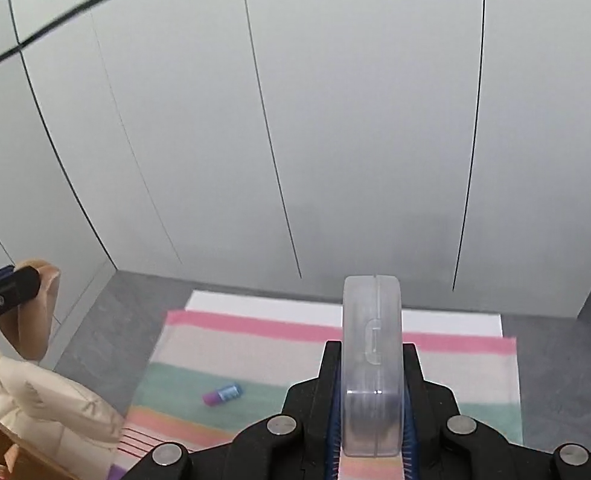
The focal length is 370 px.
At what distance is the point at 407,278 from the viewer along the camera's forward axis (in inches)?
40.52

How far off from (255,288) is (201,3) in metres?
0.91

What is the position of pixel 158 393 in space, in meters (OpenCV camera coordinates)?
(-0.225, 0.234, 0.524)

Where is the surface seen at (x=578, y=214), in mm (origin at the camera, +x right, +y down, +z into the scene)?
(673, -71, 706)

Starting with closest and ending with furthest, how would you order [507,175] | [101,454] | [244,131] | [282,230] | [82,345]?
[101,454] < [507,175] < [244,131] < [282,230] < [82,345]

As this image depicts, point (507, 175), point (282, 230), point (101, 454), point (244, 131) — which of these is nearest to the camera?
point (101, 454)

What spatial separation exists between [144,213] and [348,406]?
1237 millimetres

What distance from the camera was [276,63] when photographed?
2.400 feet

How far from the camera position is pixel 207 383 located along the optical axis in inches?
20.71

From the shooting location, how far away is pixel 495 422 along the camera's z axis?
0.39m

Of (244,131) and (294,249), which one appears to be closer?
(244,131)

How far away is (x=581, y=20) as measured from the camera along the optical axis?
444 millimetres

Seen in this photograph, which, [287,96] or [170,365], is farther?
[287,96]

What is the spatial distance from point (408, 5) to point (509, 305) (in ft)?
2.88

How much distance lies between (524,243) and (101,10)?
126.7cm

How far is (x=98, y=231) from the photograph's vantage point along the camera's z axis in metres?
1.38

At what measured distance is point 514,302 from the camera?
0.96 m

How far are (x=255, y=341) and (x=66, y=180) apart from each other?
1124 mm

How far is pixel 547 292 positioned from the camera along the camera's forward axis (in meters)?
0.89

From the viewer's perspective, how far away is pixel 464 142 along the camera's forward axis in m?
0.71

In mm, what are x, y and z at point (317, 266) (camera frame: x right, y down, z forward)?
(64, 78, 1108)

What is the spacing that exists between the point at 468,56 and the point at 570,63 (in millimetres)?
210

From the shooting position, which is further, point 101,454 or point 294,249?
point 294,249
